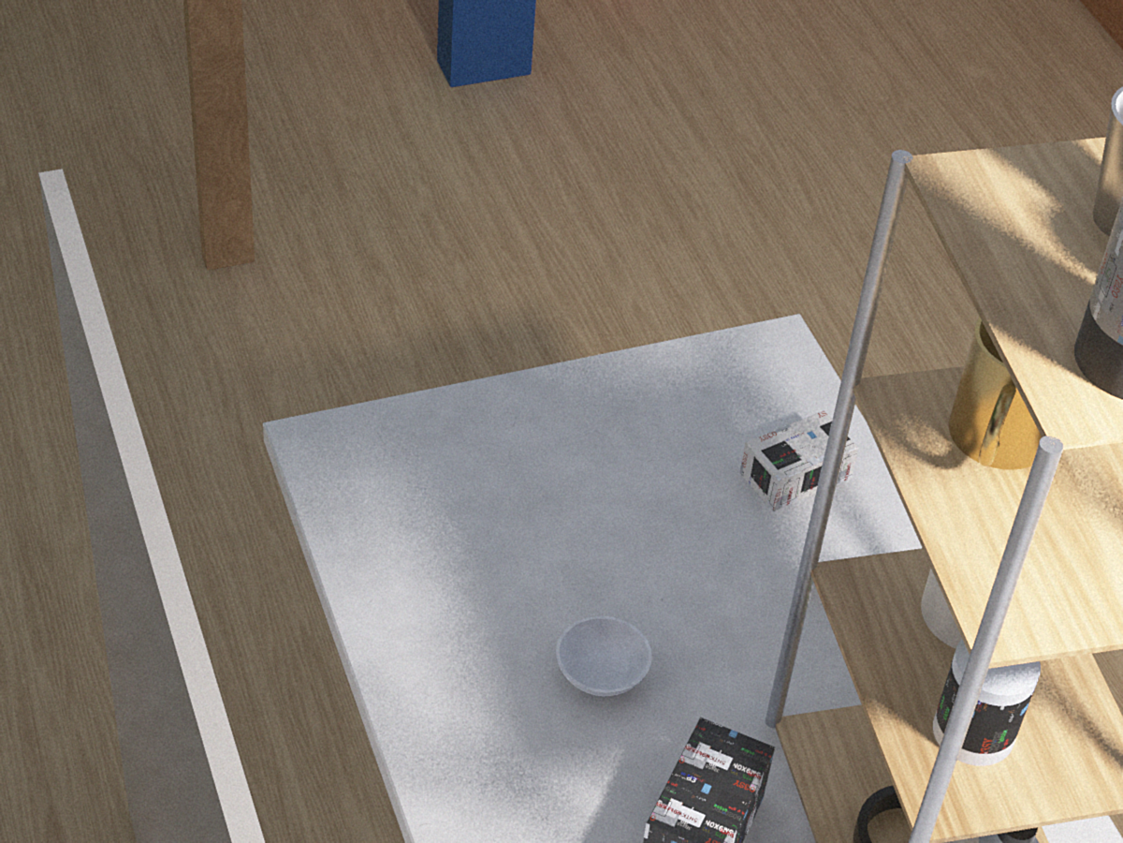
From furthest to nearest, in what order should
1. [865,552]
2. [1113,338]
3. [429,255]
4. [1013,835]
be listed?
[429,255] → [865,552] → [1013,835] → [1113,338]

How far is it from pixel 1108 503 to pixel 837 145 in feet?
6.595

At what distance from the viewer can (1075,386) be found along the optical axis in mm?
1289

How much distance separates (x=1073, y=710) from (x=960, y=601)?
0.862ft

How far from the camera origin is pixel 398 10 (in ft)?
11.933

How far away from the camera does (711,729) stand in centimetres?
178.5

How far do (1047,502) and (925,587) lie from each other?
9.19 inches

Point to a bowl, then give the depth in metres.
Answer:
(604, 655), 1.924 metres

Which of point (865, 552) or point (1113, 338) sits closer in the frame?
point (1113, 338)

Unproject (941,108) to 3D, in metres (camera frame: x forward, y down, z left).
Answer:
(3.547, -0.520, -0.631)

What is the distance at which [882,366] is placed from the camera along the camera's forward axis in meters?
3.105

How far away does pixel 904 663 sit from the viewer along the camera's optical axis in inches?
65.73

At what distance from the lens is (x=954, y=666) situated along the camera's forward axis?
61.75 inches

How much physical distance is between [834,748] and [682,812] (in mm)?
201

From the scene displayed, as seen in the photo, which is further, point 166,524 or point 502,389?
point 502,389

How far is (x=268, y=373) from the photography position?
3.014 metres

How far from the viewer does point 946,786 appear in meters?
1.494

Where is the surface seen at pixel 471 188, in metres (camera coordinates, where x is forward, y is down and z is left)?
(3.323, -0.362, 0.140)
